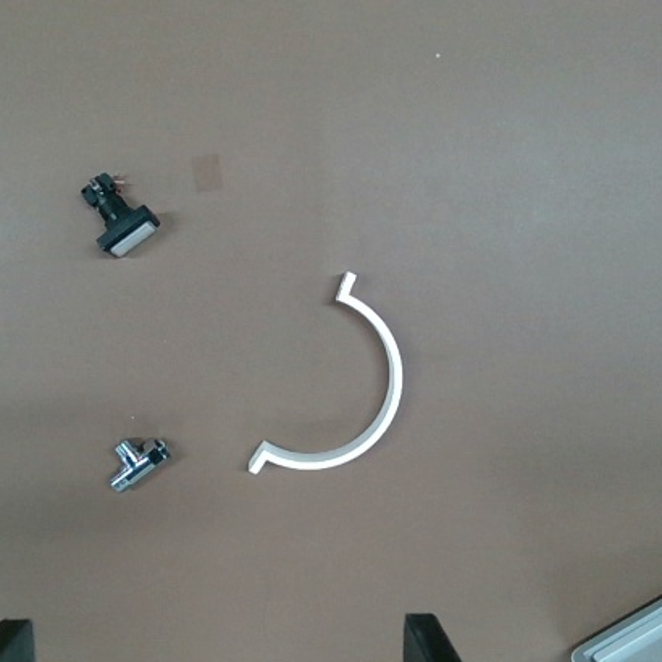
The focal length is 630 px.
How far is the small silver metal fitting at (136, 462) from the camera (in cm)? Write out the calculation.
True size ≈ 3.7 cm
Endpoints: (121, 441), (146, 475)
Size in the image = √((146 − 121)² + (475 − 441)²) = 42 px
Distance from the camera = focal length × true size ÷ size in the image = 630 × 3.7 ÷ 42 = 55.5 cm
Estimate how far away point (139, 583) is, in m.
0.59
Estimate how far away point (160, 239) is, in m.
0.54
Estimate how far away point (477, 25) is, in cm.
51.0
